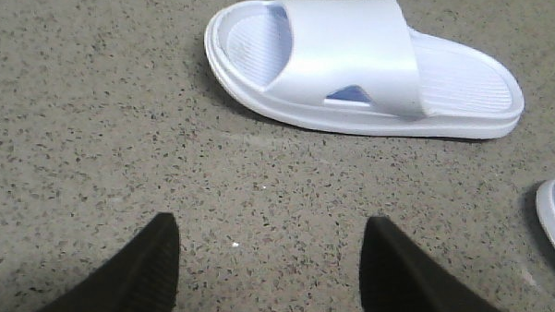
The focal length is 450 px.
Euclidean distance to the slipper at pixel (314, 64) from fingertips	15.8cm
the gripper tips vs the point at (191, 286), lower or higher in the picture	higher
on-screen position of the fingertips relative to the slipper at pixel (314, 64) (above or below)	below
